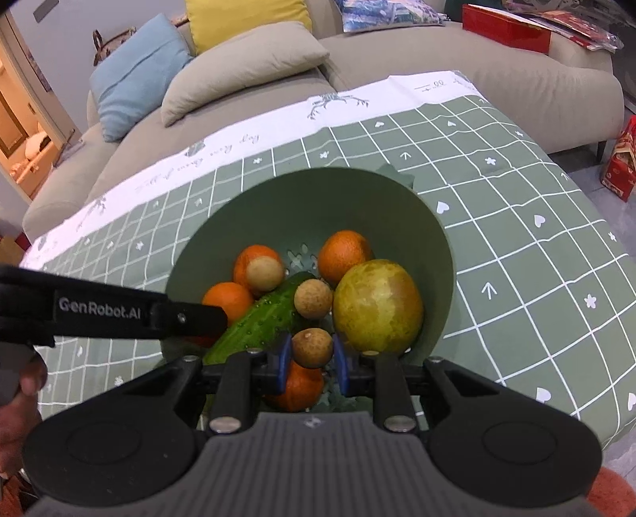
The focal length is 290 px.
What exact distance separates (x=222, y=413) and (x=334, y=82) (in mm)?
688

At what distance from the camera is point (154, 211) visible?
16.83 inches

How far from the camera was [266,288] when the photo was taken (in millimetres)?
209

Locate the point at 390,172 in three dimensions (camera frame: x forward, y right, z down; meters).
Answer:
(0.321, 0.088, -0.108)

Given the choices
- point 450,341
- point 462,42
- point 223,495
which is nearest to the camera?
point 223,495

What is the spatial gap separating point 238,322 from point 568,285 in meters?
0.269

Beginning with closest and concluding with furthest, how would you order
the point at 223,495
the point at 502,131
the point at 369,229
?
the point at 223,495
the point at 369,229
the point at 502,131

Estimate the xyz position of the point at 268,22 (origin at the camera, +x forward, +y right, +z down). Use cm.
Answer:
(75.4, -15.3, -83.9)

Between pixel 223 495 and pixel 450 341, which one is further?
pixel 450 341

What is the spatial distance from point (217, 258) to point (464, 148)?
312 millimetres

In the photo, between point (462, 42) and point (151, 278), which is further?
point (462, 42)

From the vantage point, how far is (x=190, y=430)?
5.2 centimetres

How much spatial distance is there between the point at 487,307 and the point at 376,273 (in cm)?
10.5

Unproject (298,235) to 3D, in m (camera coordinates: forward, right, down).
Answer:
(0.268, -0.013, -0.029)

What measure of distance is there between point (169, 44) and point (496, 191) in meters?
1.136

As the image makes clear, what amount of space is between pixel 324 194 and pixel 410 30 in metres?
0.827

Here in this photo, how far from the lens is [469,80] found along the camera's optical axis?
492 mm

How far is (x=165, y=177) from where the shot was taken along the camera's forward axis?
49.0 centimetres

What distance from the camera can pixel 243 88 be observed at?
61.0 centimetres

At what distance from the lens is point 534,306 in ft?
0.627

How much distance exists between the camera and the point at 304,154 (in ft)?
1.286

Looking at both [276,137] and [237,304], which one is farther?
[276,137]

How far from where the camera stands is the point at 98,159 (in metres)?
0.760
